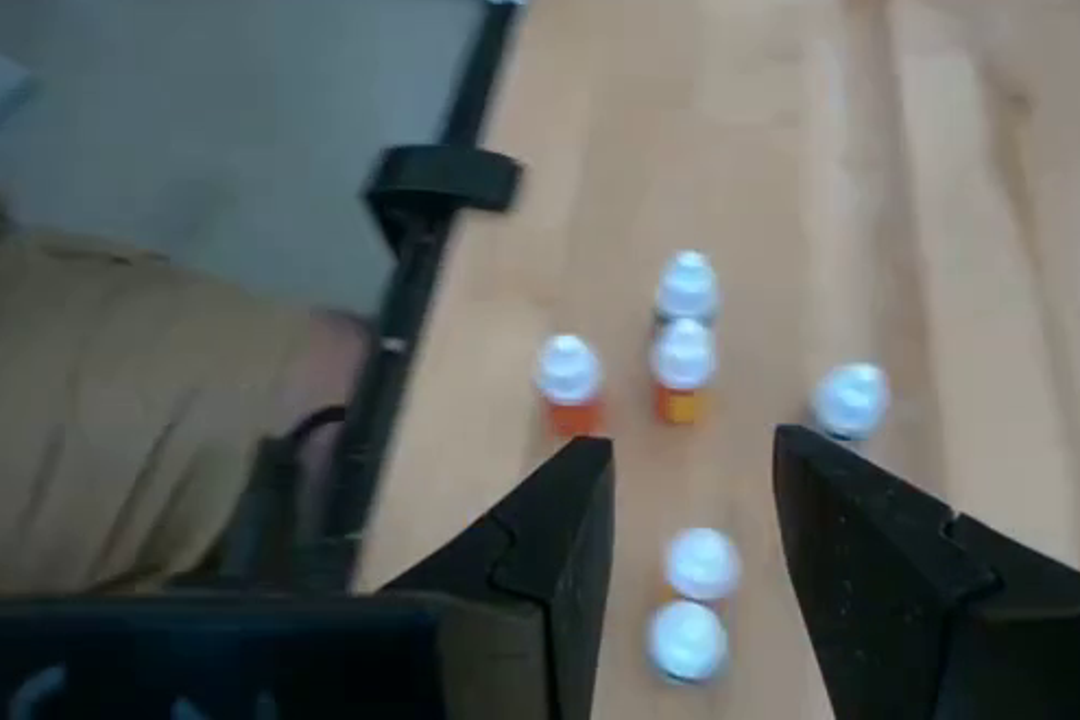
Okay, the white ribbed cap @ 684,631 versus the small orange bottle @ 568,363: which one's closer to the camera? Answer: The white ribbed cap.
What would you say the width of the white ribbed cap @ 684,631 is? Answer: 0.019 m.
